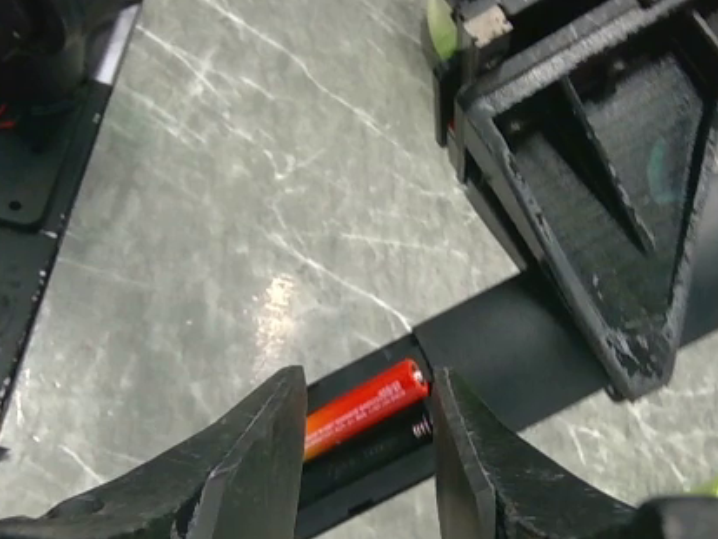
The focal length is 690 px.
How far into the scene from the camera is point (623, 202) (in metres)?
0.17

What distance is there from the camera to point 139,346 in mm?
401

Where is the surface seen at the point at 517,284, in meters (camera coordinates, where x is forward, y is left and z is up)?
(0.182, -0.043, -0.004)

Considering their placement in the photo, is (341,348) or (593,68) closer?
(593,68)

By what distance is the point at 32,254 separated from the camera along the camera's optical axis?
400 mm

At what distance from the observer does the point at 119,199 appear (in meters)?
0.43

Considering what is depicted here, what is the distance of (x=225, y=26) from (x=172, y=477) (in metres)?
0.48

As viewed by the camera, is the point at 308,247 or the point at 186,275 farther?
the point at 308,247

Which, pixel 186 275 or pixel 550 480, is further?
pixel 186 275

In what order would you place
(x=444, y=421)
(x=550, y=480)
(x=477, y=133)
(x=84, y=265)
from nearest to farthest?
1. (x=550, y=480)
2. (x=444, y=421)
3. (x=477, y=133)
4. (x=84, y=265)

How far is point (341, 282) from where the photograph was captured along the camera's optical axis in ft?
1.53

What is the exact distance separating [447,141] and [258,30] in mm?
366

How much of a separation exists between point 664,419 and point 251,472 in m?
0.50

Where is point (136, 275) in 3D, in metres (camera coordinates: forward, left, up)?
(0.417, 0.133, -0.004)

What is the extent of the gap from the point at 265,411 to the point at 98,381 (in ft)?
0.99

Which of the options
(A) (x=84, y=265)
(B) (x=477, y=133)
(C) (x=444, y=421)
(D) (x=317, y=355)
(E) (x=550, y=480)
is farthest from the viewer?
(D) (x=317, y=355)

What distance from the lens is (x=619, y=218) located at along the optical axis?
0.556 ft

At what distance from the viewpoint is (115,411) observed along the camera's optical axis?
1.251 feet

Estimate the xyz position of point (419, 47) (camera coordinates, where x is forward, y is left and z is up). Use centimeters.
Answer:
(58.4, -5.2, 18.6)

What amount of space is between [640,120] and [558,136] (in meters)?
0.02

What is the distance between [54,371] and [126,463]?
0.06 meters

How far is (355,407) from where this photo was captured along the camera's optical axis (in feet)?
0.57

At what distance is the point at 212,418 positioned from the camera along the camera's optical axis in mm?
398
